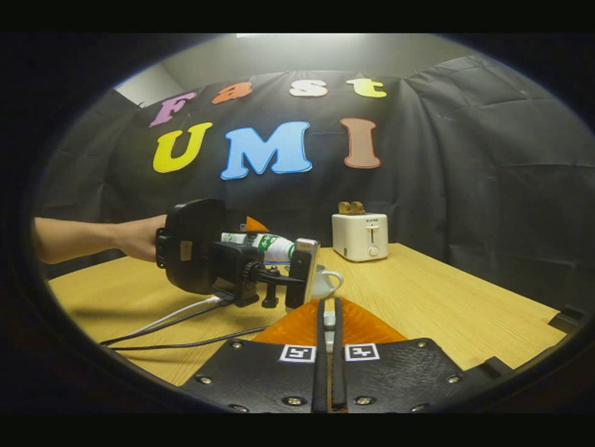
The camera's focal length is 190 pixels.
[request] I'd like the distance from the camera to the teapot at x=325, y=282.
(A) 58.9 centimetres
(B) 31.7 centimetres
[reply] B
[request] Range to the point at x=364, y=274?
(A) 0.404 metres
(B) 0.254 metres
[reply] A
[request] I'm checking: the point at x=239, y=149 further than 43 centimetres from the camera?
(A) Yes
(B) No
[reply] A
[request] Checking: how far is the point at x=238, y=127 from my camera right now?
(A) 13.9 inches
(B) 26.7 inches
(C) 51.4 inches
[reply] B
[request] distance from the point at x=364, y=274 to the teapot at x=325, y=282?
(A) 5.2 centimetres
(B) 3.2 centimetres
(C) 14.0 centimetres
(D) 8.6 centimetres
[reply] C
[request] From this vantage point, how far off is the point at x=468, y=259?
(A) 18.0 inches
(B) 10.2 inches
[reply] A
